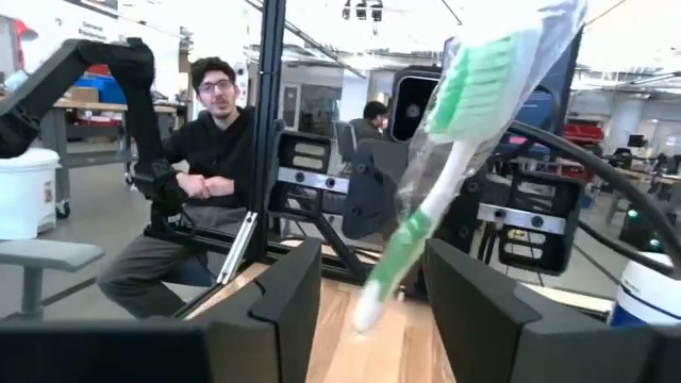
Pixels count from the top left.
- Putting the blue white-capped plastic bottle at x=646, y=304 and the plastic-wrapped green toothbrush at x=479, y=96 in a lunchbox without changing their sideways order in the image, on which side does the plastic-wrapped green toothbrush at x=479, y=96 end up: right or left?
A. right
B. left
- B.
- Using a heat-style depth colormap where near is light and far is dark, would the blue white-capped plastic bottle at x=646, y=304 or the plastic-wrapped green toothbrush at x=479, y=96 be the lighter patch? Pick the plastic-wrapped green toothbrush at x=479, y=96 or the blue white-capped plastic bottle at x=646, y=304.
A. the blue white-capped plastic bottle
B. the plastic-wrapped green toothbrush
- B.
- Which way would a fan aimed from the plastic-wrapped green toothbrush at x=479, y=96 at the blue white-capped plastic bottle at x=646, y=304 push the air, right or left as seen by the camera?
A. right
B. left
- A.
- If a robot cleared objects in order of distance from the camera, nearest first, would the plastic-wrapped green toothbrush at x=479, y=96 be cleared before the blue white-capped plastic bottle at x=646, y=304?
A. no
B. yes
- B.
